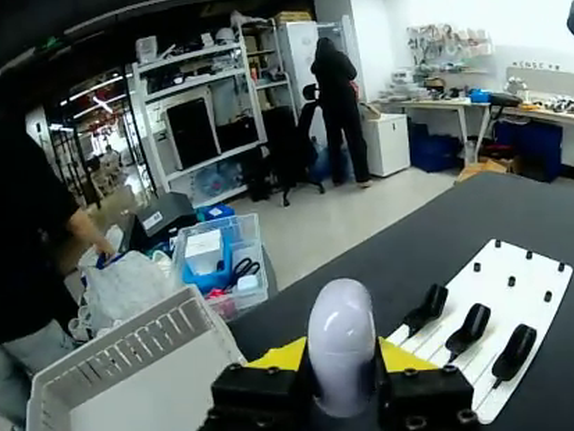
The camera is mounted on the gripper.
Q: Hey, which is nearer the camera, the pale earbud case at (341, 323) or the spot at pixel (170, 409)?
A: The pale earbud case at (341, 323) is the nearer one.
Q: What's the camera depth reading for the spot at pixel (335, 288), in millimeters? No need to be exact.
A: Estimated at 110 mm.
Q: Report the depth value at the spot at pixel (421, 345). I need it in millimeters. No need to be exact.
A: The spot at pixel (421, 345) sits about 283 mm away.
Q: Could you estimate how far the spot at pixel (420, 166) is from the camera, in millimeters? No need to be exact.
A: It's about 2929 mm away.
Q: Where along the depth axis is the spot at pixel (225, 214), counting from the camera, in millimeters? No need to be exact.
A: Depth: 1296 mm.
